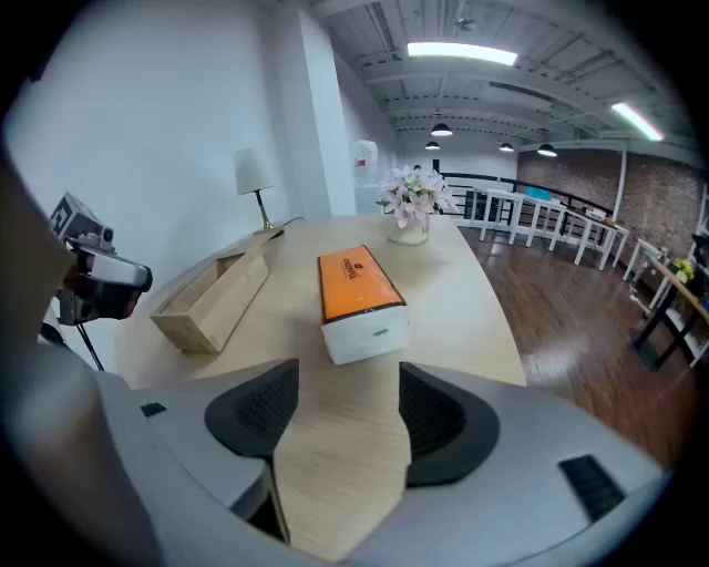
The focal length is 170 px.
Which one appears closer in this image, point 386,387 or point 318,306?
point 386,387

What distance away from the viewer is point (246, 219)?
0.811 metres

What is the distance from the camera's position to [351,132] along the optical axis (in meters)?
2.143

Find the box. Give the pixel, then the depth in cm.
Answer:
(360, 294), 15.3 cm

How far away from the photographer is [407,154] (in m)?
4.415

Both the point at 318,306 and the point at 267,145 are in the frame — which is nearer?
the point at 318,306

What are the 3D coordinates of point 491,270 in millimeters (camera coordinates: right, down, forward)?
(1510, -114, 1521)

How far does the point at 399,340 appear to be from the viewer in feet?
0.585

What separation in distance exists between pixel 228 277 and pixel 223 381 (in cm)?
25.2

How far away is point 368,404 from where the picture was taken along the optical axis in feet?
0.464

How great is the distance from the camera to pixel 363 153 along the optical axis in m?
1.429

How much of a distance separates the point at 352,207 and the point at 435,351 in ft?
5.263

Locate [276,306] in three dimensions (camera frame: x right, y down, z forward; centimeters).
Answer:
(-13.9, 4.5, 28.5)

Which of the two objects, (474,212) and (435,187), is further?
(474,212)

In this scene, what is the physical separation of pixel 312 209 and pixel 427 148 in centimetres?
518.5

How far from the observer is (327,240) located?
53.8 centimetres

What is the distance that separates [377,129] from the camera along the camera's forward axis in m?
3.093

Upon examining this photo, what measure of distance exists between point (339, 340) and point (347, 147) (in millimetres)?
1711
